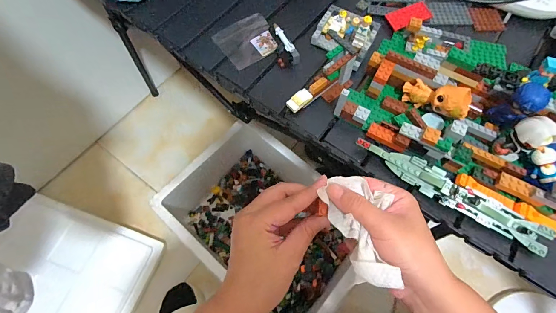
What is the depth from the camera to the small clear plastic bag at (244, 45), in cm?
44.9
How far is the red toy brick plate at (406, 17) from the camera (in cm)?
46.6
